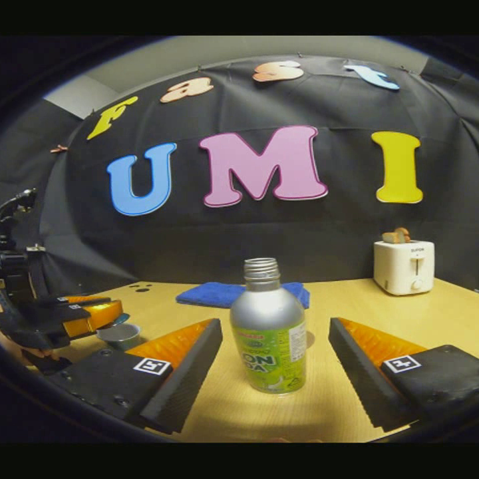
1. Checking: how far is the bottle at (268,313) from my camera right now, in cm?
Approximately 16.0 cm
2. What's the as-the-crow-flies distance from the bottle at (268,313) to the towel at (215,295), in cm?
Approximately 41.5 cm
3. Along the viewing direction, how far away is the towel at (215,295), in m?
Approximately 0.549 m
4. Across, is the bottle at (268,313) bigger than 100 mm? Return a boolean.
False
